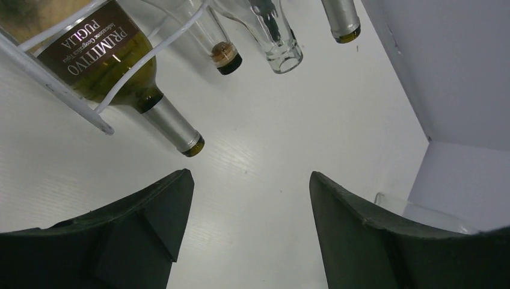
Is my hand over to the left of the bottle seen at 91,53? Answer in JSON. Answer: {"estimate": false}
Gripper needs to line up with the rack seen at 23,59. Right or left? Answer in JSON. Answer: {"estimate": "left"}
